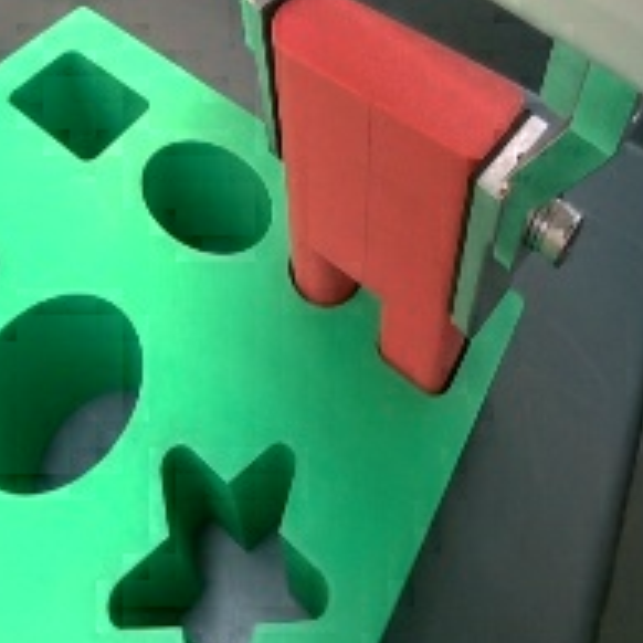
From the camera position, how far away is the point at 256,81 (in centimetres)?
30.8

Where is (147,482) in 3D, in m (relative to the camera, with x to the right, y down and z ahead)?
(-0.049, 0.034, 0.151)

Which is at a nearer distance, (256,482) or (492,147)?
(492,147)

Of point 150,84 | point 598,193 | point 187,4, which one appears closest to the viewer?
point 150,84

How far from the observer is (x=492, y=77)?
11.4 centimetres

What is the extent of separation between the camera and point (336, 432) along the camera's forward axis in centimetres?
15.8

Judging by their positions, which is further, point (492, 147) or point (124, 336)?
point (124, 336)

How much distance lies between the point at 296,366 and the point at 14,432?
103 mm

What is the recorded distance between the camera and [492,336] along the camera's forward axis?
0.570 feet

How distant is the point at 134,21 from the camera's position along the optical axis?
33.2 cm

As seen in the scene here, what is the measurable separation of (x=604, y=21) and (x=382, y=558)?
0.112 meters

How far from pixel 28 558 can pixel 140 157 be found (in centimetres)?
11.7

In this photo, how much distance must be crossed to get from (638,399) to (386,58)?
17.6cm

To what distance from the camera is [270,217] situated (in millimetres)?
205

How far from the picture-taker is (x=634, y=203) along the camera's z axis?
270 millimetres

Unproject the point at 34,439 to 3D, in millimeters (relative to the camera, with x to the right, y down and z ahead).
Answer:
(-107, 33, 199)

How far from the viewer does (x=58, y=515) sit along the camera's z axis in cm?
14.6

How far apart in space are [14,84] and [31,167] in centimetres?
4.2

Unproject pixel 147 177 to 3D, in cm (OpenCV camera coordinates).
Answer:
(-6.9, -4.3, 20.9)

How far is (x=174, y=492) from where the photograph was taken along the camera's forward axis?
0.163 meters

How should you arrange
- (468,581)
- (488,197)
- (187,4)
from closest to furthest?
(488,197)
(468,581)
(187,4)

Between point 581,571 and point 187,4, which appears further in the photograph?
point 187,4

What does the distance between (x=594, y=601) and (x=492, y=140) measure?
0.147 metres
